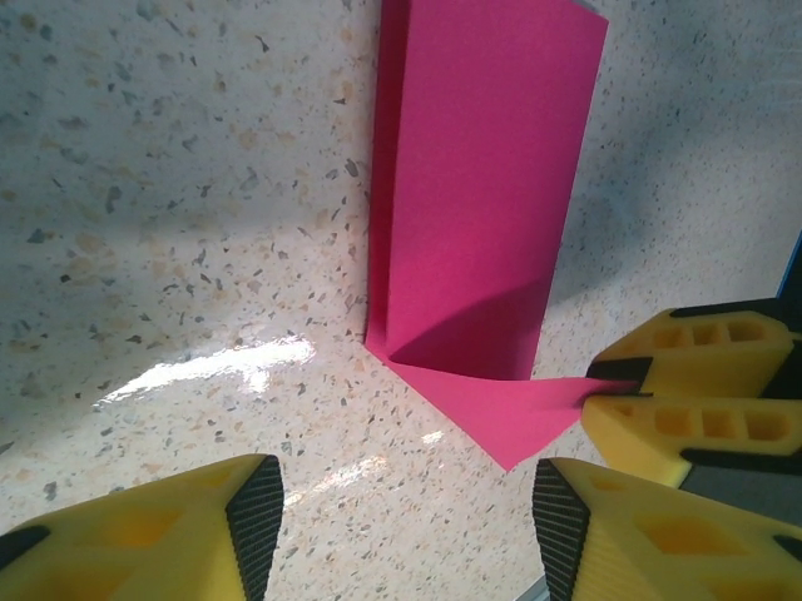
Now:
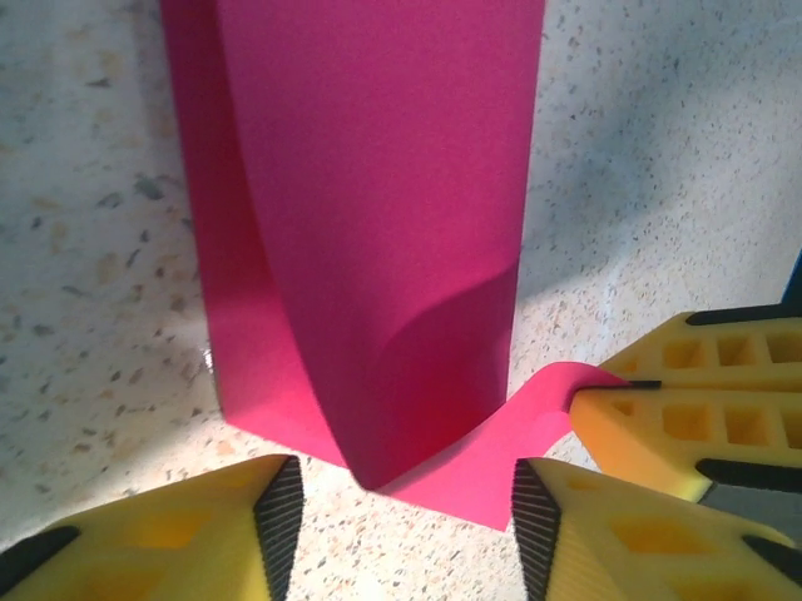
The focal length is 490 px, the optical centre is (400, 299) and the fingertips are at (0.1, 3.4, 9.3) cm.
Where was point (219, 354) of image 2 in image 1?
[369, 291]
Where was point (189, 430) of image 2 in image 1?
[342, 345]
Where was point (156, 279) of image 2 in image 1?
[344, 231]
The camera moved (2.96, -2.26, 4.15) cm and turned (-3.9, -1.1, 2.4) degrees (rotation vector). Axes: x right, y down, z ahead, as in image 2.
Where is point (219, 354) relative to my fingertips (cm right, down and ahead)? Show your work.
In image 1: (369, 291)
Lens distortion: small
With the camera's turn undone = (369, 291) rotated by (3.9, 1.1, -2.4) degrees = (377, 259)
Parallax in x = 377 - 219 = 158 px
Pixels from centre = 377 - 400 = -23 px
Depth = (focal length × move right - pixels from centre × move ahead) / parallax = (490 × 2.96 - (-23) × 4.15) / 158 = (1450.4 - (-95.45)) / 158 = 1545.85 / 158 = 9.8 cm
Right of the camera = (x - centre x) × depth / focal length = (219 - 400) × 9.8 / 490 = -3.6 cm
Down from the camera = (y - centre y) × depth / focal length = (354 - 299) × 9.8 / 490 = 1.1 cm
From the fingertips = (right, down, depth) - fingertips = (-3.6, 1.1, 9.8) - (0.1, 3.4, 9.3) = (-3.7, -2.3, 0.5) cm
Between the fingers? no
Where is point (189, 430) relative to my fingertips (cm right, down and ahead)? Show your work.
In image 1: (342, 345)
Lens distortion: small
With the camera's turn undone = (342, 345) rotated by (3.9, 1.1, -2.4) degrees = (353, 314)
Parallax in x = 353 - 189 = 164 px
Pixels from centre = 353 - 400 = -47 px
Depth = (focal length × move right - pixels from centre × move ahead) / parallax = (490 × 2.96 - (-47) × 4.15) / 164 = (1450.4 - (-195.05)) / 164 = 1645.45 / 164 = 10.0 cm
Right of the camera = (x - centre x) × depth / focal length = (189 - 400) × 10.0 / 490 = -4.3 cm
Down from the camera = (y - centre y) × depth / focal length = (430 - 299) × 10.0 / 490 = 2.7 cm
From the fingertips = (right, down, depth) - fingertips = (-4.3, 2.7, 10.0) - (0.1, 3.4, 9.3) = (-4.4, -0.7, 0.7) cm
Between the fingers? maybe
